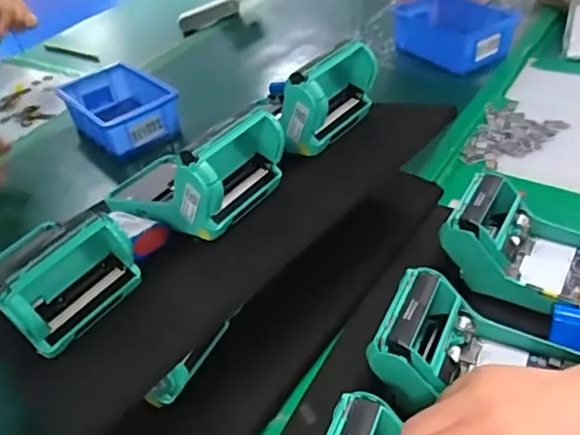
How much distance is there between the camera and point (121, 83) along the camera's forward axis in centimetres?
70.3

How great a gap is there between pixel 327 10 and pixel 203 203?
2.293 ft

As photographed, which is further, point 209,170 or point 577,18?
point 577,18

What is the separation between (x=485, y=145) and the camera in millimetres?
586

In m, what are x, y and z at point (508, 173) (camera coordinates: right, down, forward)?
(0.222, -0.045, 0.561)

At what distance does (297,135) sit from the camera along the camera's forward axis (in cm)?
41.8

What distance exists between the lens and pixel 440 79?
71.3cm

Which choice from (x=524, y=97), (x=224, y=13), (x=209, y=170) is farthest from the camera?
(x=224, y=13)

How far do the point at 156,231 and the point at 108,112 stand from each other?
15.34 inches

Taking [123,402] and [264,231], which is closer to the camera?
[123,402]

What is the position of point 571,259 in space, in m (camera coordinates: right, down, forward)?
(0.218, 0.033, 0.429)

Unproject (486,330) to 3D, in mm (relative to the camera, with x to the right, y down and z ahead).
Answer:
(133, 76, 376)

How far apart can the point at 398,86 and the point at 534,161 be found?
0.226 meters

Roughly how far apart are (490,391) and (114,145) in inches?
18.71

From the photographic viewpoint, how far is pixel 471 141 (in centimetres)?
59.7

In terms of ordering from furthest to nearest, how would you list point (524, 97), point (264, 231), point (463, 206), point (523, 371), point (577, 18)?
point (577, 18) → point (524, 97) → point (463, 206) → point (264, 231) → point (523, 371)

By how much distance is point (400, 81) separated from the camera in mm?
730

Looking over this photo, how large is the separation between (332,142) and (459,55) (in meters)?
0.344

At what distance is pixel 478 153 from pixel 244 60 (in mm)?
486

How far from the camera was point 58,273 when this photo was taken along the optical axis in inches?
13.44

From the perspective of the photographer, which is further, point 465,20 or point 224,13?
point 224,13

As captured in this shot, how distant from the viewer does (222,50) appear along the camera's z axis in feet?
3.032

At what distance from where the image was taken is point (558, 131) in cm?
59.7
